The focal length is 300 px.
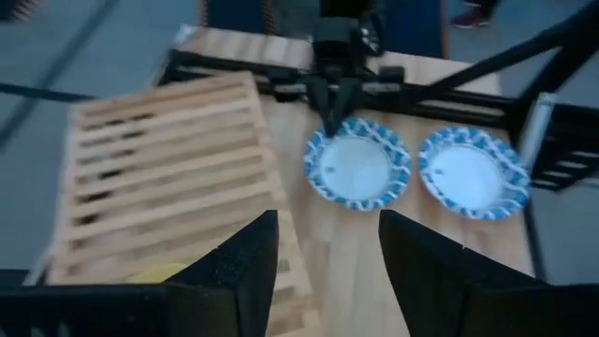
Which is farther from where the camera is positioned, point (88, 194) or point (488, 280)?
point (88, 194)

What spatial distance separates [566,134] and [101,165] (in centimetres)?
83.9

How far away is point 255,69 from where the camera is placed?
0.680 m

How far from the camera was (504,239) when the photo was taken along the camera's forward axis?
0.517 meters

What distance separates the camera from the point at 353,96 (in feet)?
1.349

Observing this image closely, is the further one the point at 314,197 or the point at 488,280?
the point at 314,197

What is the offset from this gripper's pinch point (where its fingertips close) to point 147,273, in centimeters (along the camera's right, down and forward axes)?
(-17.0, 8.7, 20.1)

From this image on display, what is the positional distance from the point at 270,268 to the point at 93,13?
2658 mm

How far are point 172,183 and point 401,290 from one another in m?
0.335

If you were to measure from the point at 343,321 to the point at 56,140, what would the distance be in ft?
5.687

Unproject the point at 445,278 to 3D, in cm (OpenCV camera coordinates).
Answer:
(3.1, 2.3, 6.6)

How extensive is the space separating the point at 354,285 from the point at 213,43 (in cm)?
63.0

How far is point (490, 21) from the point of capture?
7.205 ft

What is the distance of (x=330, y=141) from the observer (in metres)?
0.598

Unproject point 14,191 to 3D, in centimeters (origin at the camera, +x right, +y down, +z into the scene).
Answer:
(-132.3, 9.3, 137.8)

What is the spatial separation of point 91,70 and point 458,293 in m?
2.222

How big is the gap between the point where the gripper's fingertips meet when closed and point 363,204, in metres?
0.419

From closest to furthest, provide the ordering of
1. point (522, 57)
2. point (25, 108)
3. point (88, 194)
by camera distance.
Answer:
point (88, 194), point (522, 57), point (25, 108)

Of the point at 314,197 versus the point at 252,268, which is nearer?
the point at 252,268

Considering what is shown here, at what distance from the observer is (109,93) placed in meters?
1.685

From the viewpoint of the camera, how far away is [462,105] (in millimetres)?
669

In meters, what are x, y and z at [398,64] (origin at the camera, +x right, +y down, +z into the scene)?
(0.229, -0.256, 0.722)

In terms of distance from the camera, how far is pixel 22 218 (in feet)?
4.310

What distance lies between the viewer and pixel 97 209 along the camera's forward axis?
34.5cm

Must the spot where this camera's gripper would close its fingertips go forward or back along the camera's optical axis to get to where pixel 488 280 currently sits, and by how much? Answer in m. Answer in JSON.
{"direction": "back", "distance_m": 0.051}

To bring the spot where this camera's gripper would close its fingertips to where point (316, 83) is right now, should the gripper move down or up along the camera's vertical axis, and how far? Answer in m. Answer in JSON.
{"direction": "up", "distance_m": 0.138}

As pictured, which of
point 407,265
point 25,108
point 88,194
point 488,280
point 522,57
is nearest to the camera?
point 488,280
